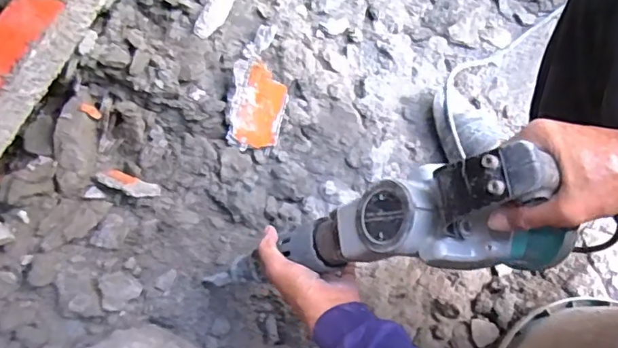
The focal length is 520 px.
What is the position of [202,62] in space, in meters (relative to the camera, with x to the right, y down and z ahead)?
(-0.152, -0.159, 0.741)

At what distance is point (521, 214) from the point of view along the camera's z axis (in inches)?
16.23

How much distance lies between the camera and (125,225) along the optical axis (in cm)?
73.2

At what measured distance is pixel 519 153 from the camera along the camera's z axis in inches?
15.06

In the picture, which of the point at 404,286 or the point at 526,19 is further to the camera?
the point at 526,19

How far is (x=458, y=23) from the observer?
0.972 metres

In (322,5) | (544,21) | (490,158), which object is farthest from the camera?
(544,21)

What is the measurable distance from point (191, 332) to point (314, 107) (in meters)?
0.380

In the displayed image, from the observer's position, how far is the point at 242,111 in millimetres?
755

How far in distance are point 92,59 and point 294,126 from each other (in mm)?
305

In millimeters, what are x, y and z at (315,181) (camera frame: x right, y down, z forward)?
(10, 11, 786)

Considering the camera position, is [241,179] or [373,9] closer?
[241,179]

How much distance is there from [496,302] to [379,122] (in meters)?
0.331

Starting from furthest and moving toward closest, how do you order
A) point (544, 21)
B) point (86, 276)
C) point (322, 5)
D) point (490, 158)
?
1. point (544, 21)
2. point (322, 5)
3. point (86, 276)
4. point (490, 158)

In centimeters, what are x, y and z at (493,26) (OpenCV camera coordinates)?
(36.0, -28.8, 100.9)

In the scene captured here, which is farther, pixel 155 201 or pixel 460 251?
pixel 155 201

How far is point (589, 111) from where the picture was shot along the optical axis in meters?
0.447

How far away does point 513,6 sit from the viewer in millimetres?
1029

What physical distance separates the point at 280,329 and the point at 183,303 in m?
0.153

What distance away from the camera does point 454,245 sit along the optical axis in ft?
1.519

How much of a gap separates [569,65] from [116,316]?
0.623 meters

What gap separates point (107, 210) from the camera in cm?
73.2

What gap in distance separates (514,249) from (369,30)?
526 mm
